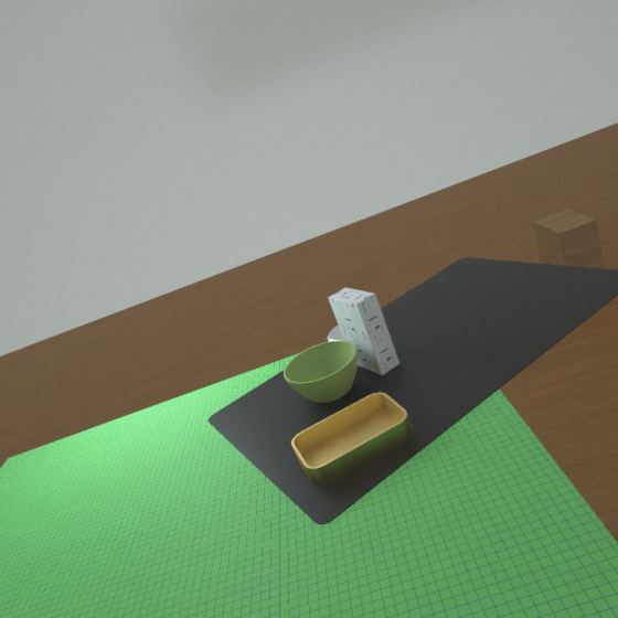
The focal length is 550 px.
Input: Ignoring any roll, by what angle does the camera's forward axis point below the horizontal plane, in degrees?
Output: 20
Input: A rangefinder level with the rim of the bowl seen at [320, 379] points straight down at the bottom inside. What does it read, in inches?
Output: 2
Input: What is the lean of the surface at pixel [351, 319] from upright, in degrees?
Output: 0
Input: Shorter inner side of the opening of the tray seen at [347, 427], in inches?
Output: 4
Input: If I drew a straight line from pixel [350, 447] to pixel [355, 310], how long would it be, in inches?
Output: 9
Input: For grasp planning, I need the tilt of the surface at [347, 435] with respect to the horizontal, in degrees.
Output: 0
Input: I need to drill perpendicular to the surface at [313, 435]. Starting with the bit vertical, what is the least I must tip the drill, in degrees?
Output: 89
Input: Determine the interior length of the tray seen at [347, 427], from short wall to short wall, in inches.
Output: 6
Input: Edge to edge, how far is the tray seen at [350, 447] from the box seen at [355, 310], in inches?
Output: 4
